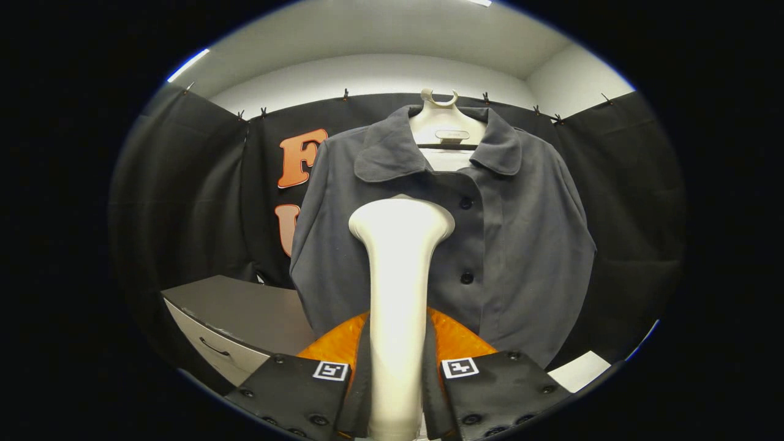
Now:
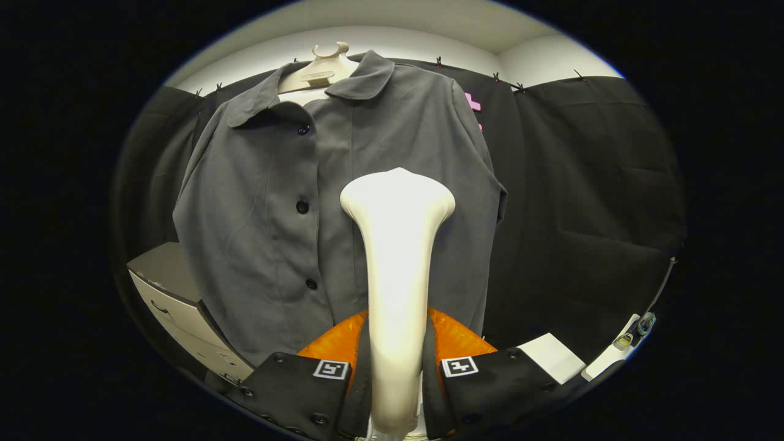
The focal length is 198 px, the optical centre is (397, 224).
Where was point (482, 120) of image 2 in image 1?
hidden
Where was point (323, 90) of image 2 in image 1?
[465, 156]
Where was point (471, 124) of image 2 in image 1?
[574, 193]
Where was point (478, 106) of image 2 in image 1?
hidden
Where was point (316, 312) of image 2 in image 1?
hidden
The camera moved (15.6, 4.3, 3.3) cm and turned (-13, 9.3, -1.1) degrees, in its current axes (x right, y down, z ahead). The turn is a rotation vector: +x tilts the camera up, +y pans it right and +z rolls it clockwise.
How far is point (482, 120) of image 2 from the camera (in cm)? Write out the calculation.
In image 1: hidden, so can't triangulate
Depth by eye ~ 76.9 cm
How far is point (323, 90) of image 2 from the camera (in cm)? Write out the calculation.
In image 1: (465, 156)
Lens distortion: too large to triangulate
Depth by eye ~ 18.4 cm
